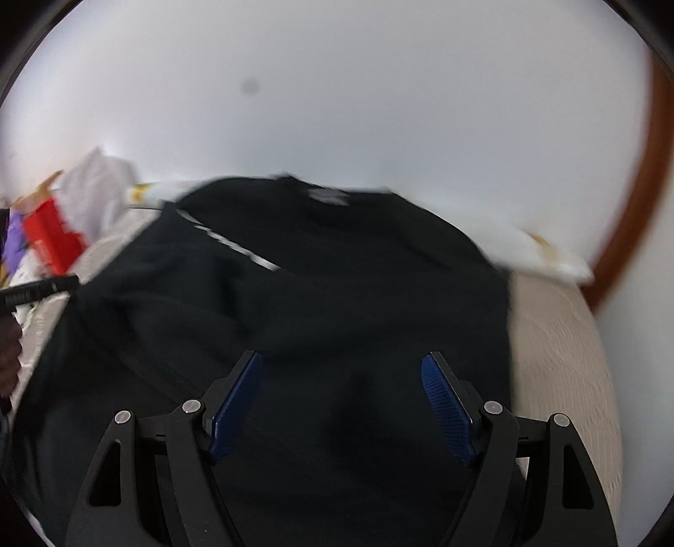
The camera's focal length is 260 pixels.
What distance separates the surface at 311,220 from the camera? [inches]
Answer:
15.0
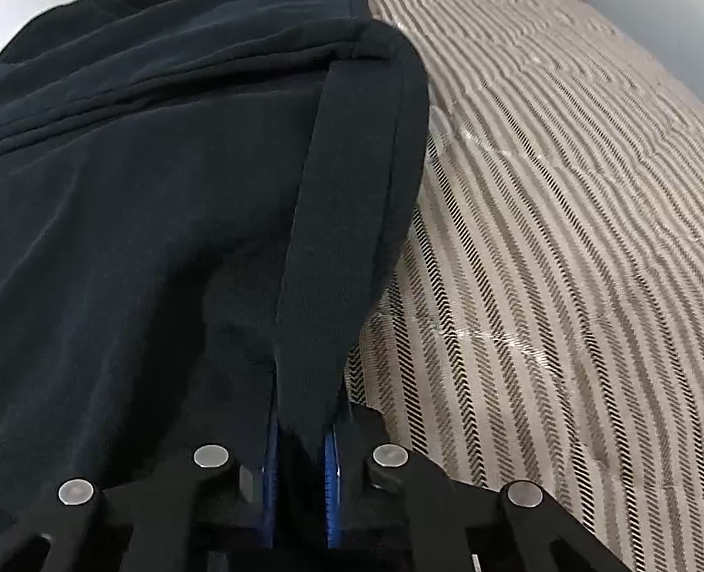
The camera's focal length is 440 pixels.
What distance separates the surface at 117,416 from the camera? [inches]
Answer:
4.7
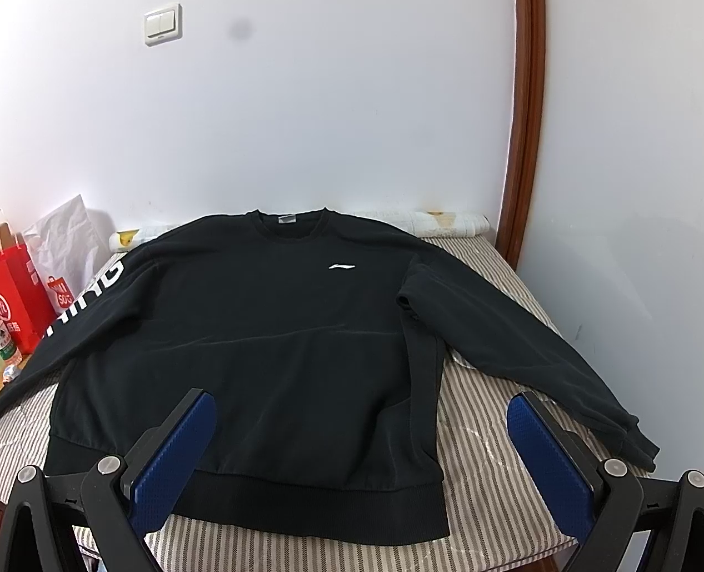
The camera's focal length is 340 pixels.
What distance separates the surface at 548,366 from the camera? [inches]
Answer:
14.8
